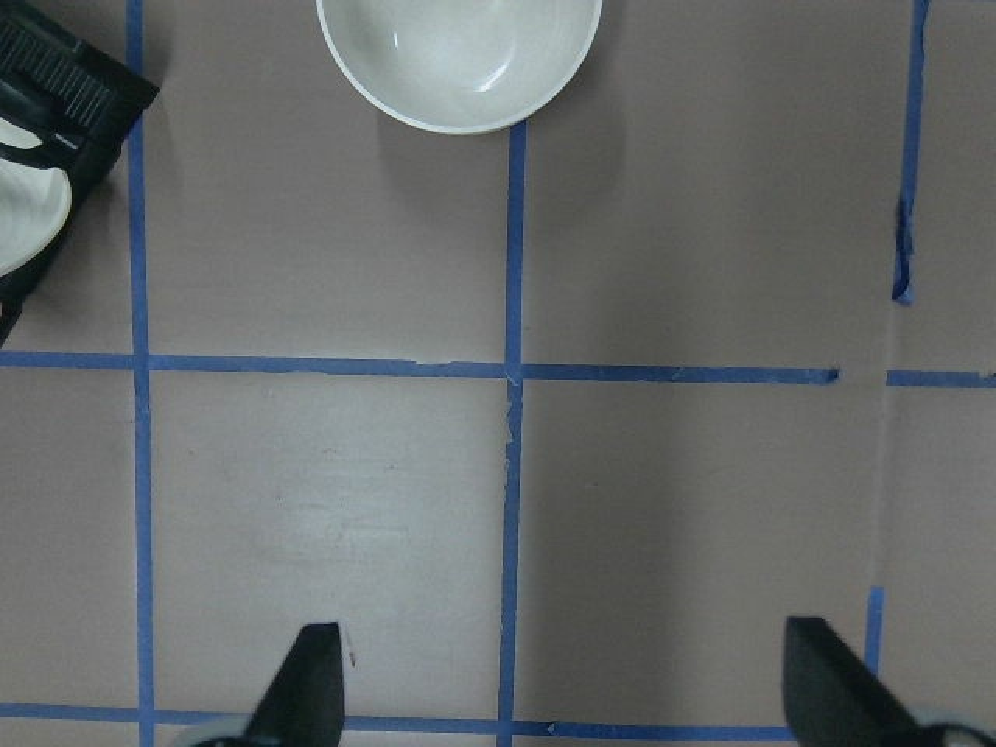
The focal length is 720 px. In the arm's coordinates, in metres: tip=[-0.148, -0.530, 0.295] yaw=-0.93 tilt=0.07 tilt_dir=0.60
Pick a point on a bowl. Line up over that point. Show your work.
Bowl: pixel (459, 47)
Going straight down, the gripper lands at: (524, 444)
Gap right in the image: about -0.036 m
Gap up in the image: about 0.245 m
Image right, in the arm's axes = (cos(yaw), sin(yaw)) = (cos(-0.93), sin(-0.93)) = (0.598, -0.802)
Image up, in the arm's axes = (-sin(yaw), cos(yaw)) = (0.802, 0.598)
Move = gap right * image right + gap up * image up = -0.036 * (0.598, -0.802) + 0.245 * (0.802, 0.598) = (0.175, 0.175) m
Goal = tip + move = (-0.148, -0.530) + (0.175, 0.175) = (0.027, -0.355) m
Distance to move = sqrt(0.175^2 + 0.175^2) = 0.247 m
Lined up already (within 0.02 m)? 0.247 >= 0.02, so no
